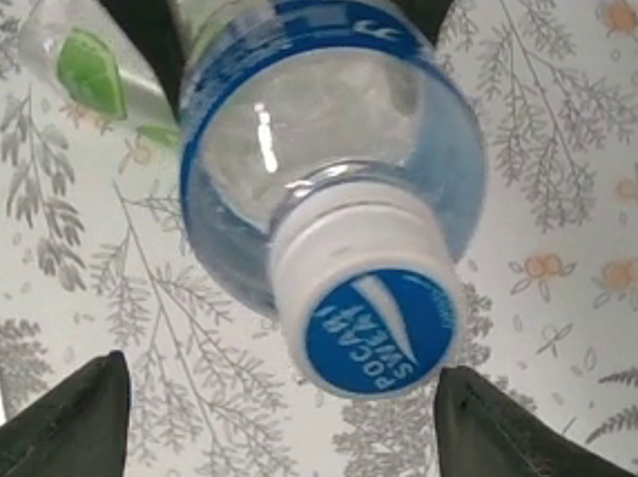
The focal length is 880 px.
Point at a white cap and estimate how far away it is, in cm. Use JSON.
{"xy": [369, 297], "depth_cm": 13.3}
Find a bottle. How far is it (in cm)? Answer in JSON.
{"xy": [335, 161], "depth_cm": 15.8}
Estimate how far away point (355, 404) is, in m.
0.399
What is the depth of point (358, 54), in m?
0.165
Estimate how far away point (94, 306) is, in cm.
41.8
